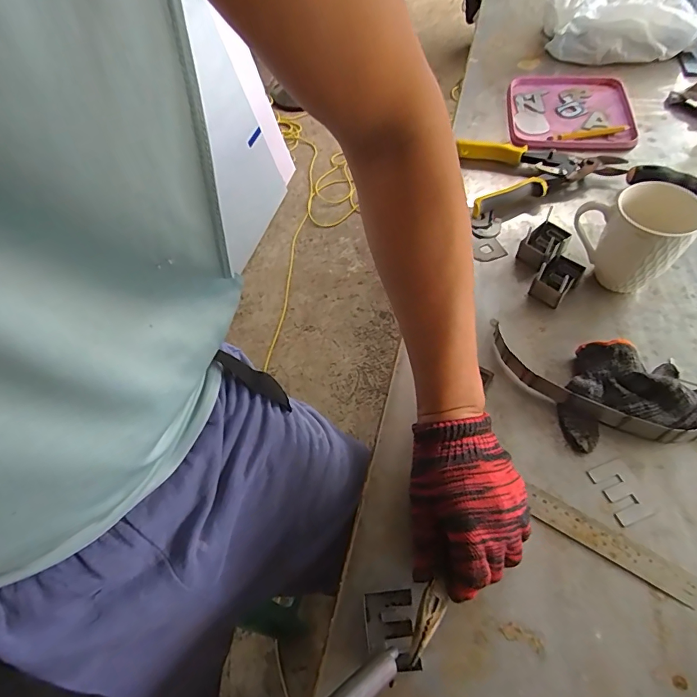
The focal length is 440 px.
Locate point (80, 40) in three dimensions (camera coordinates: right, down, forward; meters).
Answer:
(-0.093, -0.107, 0.155)

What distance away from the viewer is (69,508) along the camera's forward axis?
265 mm

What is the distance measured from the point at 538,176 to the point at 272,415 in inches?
19.40

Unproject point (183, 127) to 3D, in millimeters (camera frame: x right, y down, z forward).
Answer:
(-73, -99, 198)

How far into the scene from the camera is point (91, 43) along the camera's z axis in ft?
0.518

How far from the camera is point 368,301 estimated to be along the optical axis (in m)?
1.504

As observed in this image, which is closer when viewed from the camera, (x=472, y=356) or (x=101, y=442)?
(x=101, y=442)

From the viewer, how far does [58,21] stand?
149 millimetres

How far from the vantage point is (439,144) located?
31.3 cm

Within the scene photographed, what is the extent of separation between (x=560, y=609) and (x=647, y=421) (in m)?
0.188

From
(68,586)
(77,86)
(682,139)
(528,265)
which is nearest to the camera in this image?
(77,86)

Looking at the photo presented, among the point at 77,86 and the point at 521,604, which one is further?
the point at 521,604

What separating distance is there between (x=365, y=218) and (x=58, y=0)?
24.1cm

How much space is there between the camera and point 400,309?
373 mm

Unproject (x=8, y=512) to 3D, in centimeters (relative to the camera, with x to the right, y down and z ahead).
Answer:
(-18.4, 8.9, 24.2)

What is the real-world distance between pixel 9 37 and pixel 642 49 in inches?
37.47

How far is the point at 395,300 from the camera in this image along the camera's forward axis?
0.375 meters

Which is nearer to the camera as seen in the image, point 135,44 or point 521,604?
point 135,44

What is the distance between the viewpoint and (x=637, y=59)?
755mm

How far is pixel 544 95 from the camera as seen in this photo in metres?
0.735

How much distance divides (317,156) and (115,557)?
1.876 m

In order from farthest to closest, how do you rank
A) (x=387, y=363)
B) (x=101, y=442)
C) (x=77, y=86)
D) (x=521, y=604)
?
(x=387, y=363) → (x=521, y=604) → (x=101, y=442) → (x=77, y=86)

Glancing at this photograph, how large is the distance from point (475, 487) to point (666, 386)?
23.1cm
